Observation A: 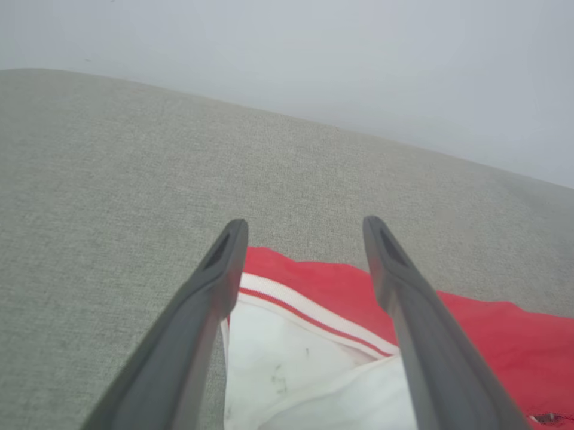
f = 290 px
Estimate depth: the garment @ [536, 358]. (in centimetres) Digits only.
20.9
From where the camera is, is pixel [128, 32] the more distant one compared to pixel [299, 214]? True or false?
True
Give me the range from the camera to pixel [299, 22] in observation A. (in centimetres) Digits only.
48.3
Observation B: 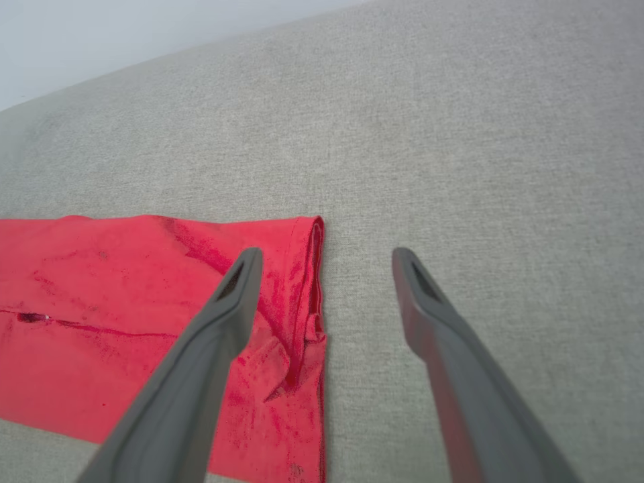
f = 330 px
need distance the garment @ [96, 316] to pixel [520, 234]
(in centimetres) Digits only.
26.9
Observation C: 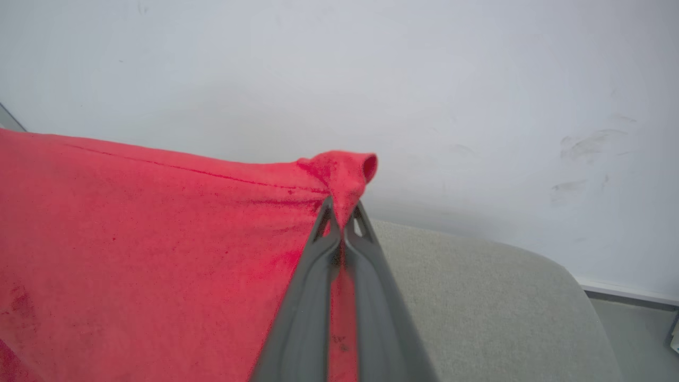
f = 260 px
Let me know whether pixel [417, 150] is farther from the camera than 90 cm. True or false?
False
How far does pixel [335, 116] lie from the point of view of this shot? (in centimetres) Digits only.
46.6
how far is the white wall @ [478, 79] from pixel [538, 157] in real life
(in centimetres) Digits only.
18.7
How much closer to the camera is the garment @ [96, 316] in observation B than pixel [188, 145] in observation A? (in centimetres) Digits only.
10.3
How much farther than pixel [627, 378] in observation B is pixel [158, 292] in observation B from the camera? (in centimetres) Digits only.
7.1
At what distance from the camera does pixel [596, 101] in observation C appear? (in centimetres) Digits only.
37.0
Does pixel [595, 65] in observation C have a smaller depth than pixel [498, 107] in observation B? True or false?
False
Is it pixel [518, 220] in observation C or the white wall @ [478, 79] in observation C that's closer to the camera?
white wall @ [478, 79] in observation C
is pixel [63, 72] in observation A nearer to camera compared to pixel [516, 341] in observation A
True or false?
False
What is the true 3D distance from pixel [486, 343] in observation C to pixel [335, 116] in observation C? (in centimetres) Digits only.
39.7
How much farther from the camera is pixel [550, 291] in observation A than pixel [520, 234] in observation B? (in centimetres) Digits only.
8.6
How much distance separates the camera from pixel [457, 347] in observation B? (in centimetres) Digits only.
7.1
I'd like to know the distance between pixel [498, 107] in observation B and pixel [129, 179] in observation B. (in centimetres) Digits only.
30.1
